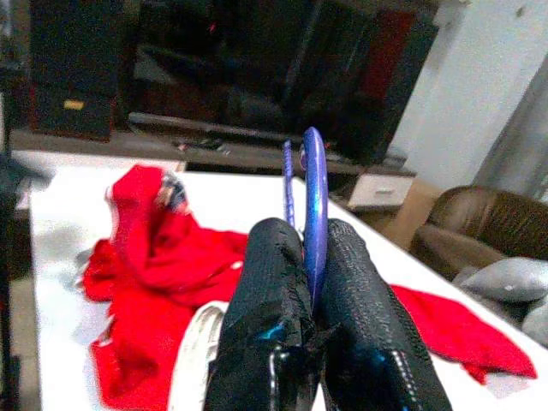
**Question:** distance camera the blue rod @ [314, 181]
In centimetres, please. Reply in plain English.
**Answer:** The distance between the lens and the blue rod @ [314, 181] is 8.6 cm.

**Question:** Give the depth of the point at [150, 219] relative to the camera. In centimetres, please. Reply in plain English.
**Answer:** The distance from the camera to the point at [150, 219] is 39.6 cm.

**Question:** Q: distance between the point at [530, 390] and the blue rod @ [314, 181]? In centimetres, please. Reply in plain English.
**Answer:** The point at [530, 390] and the blue rod @ [314, 181] are 55.6 cm apart.

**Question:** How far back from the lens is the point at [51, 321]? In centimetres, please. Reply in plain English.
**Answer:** The point at [51, 321] appears at a camera distance of 34.9 cm.

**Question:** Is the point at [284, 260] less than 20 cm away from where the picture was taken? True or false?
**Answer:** true

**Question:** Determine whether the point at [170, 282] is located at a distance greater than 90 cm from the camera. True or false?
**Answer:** false

